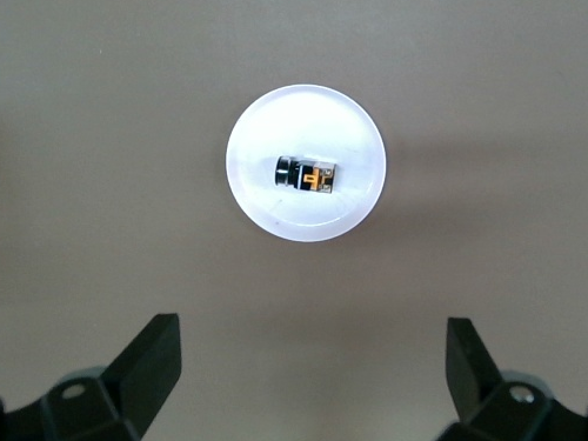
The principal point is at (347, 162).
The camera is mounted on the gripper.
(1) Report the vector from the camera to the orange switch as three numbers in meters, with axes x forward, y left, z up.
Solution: (0.510, 0.045, -0.013)
